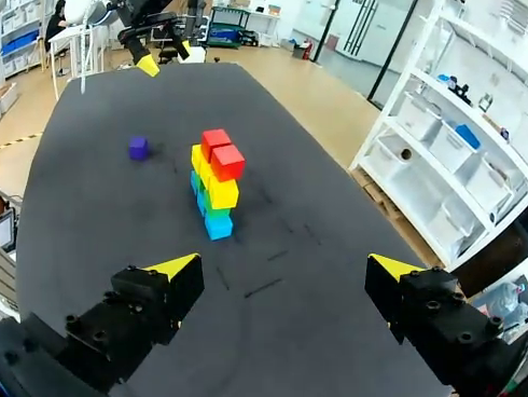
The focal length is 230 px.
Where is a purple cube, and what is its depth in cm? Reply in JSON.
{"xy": [138, 142], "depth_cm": 33.6}
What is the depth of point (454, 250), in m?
1.278
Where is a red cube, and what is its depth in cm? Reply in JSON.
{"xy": [226, 159], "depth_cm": 25.4}
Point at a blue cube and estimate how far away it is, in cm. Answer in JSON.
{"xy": [219, 226], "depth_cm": 28.9}
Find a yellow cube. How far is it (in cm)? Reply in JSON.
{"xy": [224, 193], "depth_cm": 26.5}
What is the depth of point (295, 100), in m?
2.456
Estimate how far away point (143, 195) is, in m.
0.305
